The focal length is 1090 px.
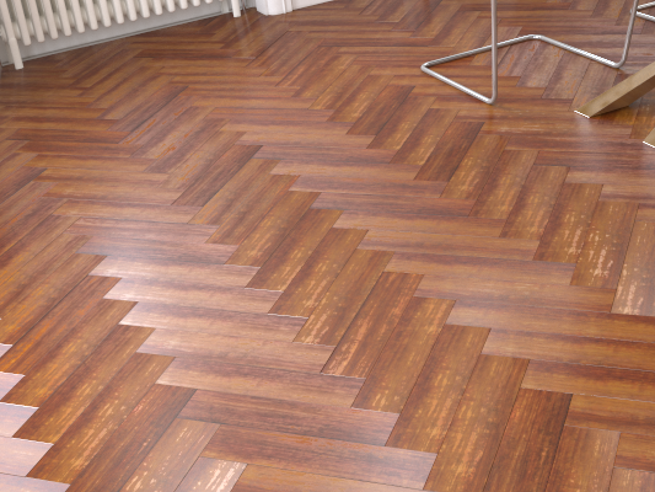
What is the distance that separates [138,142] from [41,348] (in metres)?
1.62

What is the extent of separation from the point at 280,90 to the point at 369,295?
6.51 feet

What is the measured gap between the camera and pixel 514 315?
310 centimetres

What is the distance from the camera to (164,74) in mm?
5449

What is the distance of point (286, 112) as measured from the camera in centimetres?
478

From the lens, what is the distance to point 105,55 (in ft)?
19.2

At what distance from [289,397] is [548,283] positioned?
0.89 m

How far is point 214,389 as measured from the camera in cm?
293

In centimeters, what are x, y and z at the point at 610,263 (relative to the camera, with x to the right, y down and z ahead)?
(85, 6, 330)

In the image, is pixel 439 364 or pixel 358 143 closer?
pixel 439 364

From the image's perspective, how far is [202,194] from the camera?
4.09 m

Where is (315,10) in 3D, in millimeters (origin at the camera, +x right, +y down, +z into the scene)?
(-70, -1309, 6171)

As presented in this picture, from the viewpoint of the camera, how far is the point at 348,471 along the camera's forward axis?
2.56 metres

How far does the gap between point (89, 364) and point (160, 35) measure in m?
3.34

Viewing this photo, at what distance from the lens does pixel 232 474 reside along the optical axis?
260 cm

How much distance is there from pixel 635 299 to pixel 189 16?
3953mm

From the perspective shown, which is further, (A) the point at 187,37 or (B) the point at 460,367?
(A) the point at 187,37

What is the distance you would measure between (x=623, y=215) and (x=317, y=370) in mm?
1240

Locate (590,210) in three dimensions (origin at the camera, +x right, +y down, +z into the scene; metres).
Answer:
(0.87, -0.11, 3.63)

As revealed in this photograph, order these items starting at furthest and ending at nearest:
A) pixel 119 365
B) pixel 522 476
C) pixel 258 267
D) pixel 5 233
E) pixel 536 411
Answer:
1. pixel 5 233
2. pixel 258 267
3. pixel 119 365
4. pixel 536 411
5. pixel 522 476

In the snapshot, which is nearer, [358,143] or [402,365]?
[402,365]

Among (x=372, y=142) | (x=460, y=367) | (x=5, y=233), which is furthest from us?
(x=372, y=142)

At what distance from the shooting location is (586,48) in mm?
5075
